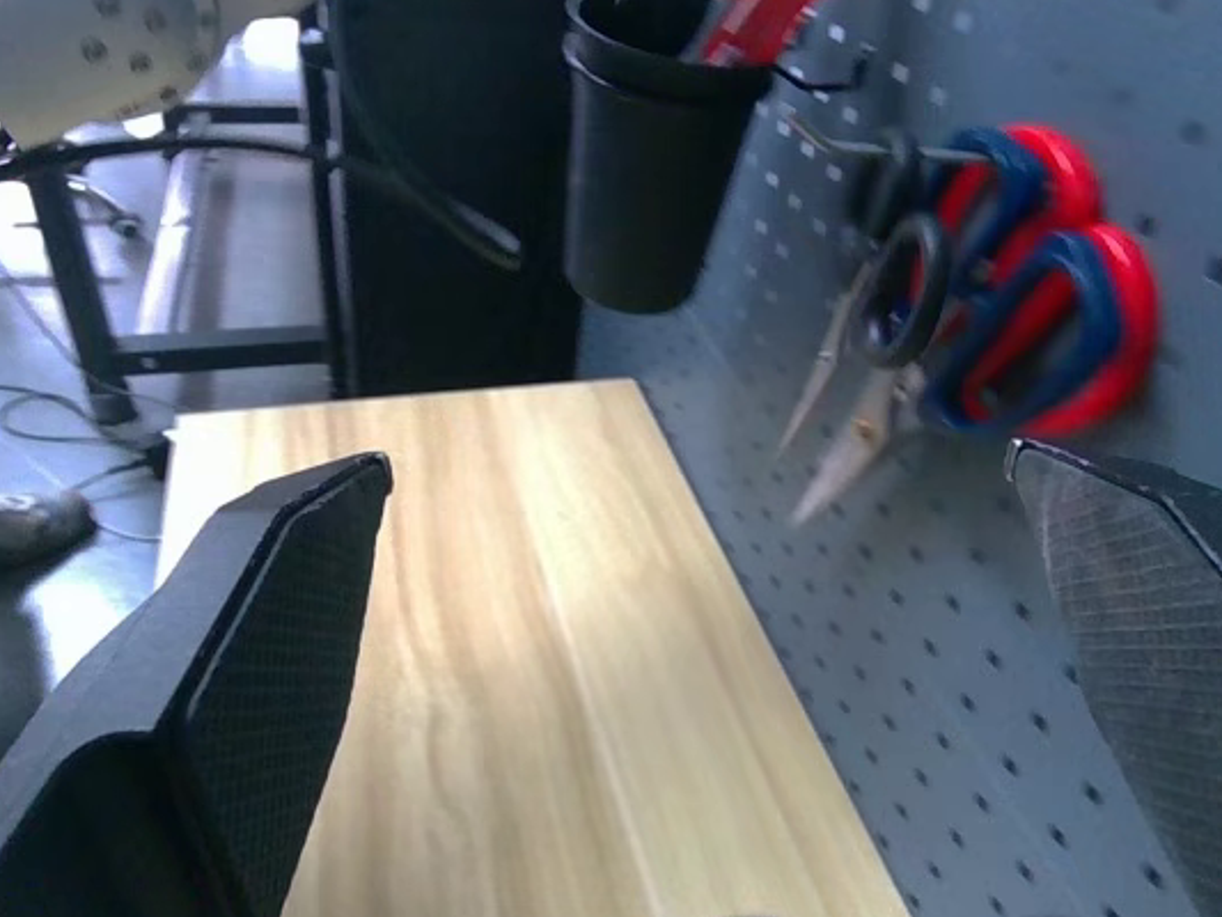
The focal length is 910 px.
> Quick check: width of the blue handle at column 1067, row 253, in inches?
1.3
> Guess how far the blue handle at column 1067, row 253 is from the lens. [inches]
8.7
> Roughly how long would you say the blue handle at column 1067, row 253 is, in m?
0.061
